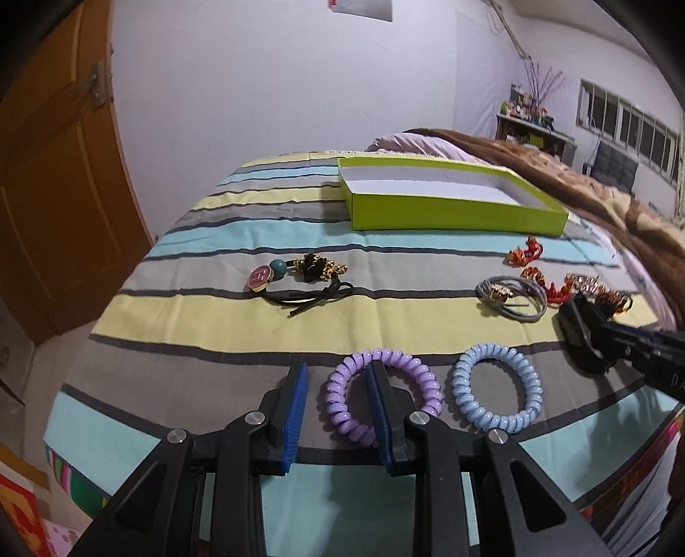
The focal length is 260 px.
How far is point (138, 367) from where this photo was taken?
12.5cm

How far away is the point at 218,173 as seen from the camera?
1075 mm

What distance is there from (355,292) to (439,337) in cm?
6.1

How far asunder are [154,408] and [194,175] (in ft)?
4.160

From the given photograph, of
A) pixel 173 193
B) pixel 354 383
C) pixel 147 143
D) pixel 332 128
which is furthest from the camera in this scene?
pixel 332 128

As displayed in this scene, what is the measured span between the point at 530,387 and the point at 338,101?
4.880ft

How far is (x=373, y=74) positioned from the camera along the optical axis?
41.97 inches

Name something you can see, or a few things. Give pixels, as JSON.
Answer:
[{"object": "wooden door", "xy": [56, 193]}, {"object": "black charm tie", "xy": [300, 279]}, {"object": "light blue coil tie", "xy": [497, 392]}, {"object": "purple coil hair tie", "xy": [407, 371]}]

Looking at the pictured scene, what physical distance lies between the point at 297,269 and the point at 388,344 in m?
0.088

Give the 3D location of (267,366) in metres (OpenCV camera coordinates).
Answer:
(-0.038, 0.035, 0.131)

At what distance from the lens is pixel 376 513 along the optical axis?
77 mm

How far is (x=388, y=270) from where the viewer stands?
19.0 cm

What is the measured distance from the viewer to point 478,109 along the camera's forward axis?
1.527 m

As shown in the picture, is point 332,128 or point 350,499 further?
point 332,128

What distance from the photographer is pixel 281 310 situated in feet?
0.530

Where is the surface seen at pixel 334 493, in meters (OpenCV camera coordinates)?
(-0.002, 0.077, 0.084)

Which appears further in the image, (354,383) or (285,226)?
(285,226)

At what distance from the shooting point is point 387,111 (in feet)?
4.139
